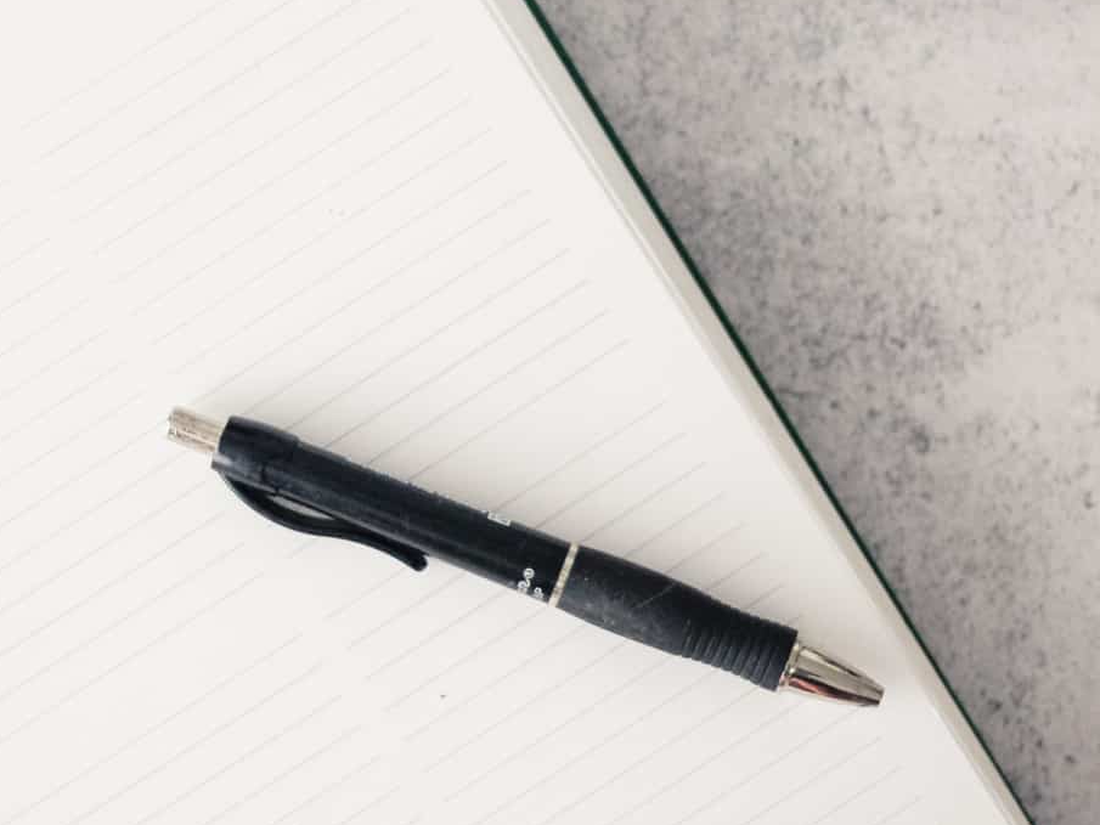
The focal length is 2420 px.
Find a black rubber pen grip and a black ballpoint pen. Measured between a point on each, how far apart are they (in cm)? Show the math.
Black rubber pen grip: pixel (673, 617), depth ≈ 43.4 cm
Black ballpoint pen: pixel (507, 558), depth ≈ 43.9 cm
Gap in the image plane ≈ 3.1 cm
Depth gap = 43.9 - 43.4 = 0.5 cm
Straight-line distance = sqrt(gap in the image plane^2 + depth gap^2) = sqrt(3.1^2 + 0.5^2) = 3.1 cm
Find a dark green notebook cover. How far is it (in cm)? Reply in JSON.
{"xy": [885, 588], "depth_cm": 45.3}
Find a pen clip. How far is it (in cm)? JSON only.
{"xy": [321, 523], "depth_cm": 44.8}
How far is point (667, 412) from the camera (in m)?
0.450
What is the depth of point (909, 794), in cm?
44.4
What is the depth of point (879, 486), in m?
0.471
